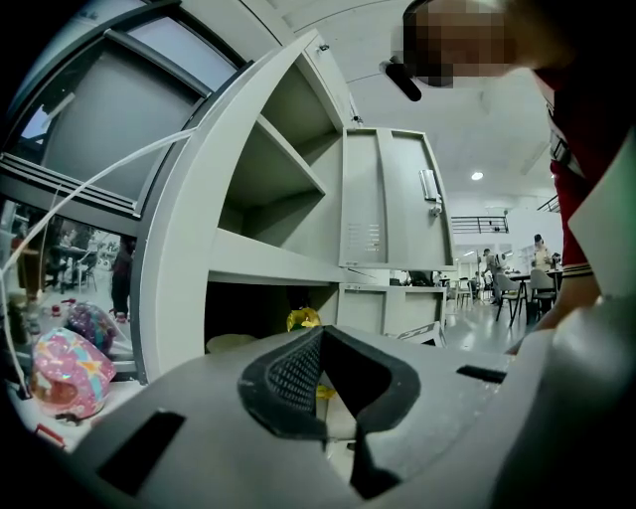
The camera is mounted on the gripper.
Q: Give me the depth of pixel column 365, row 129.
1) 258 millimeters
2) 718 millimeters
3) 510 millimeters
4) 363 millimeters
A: 4
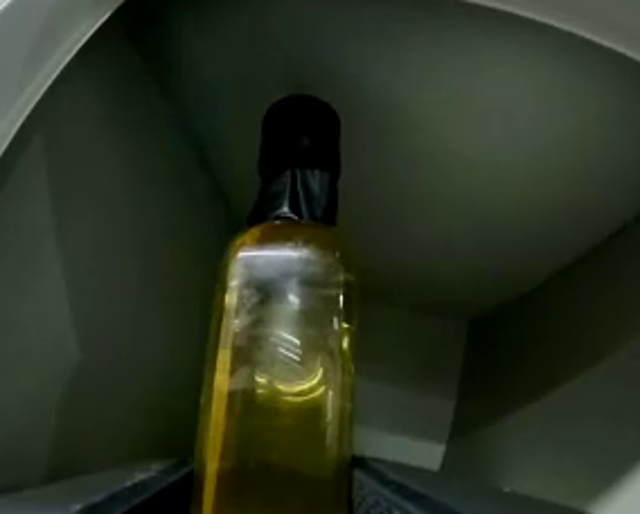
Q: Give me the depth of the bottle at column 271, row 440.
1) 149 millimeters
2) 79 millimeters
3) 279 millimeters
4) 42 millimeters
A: 2
